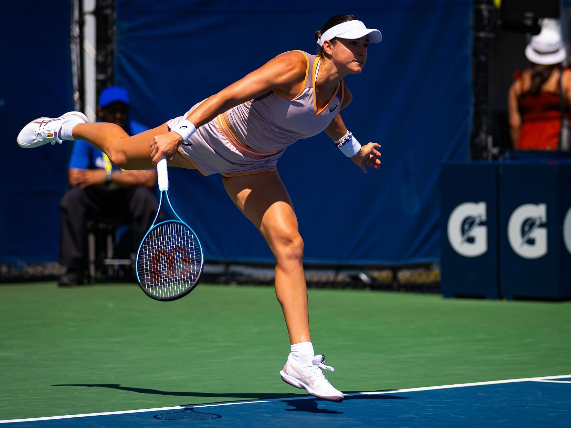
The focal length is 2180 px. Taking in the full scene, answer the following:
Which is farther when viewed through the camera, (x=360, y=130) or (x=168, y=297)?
(x=360, y=130)

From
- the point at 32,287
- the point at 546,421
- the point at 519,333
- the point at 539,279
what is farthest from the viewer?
the point at 32,287

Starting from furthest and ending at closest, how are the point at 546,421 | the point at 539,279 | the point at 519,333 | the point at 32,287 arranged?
the point at 32,287
the point at 539,279
the point at 519,333
the point at 546,421

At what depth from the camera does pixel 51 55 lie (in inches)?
893

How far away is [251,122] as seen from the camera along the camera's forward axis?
422 inches

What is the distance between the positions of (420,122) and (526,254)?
7.51 ft

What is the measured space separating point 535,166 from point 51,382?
7690 mm

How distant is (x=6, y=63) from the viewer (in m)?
21.9

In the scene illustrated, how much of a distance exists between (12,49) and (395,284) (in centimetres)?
463

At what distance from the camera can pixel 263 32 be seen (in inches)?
832

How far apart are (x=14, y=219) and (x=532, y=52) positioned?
587 centimetres

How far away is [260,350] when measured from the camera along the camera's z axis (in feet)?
45.0

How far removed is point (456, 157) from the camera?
65.5 feet

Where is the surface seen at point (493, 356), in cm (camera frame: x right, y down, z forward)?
(126, 86, 1316)

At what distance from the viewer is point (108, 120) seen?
20353 mm

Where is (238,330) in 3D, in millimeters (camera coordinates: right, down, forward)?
(-336, 833, 15608)

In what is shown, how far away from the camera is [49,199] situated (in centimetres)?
2280

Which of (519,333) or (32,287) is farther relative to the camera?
(32,287)

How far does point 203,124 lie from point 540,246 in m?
8.60

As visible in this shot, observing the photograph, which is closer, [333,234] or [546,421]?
[546,421]

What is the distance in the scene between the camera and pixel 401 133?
20192 millimetres

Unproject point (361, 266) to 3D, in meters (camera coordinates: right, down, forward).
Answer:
(0.73, 0.50, 20.88)

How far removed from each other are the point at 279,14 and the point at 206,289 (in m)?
2.78
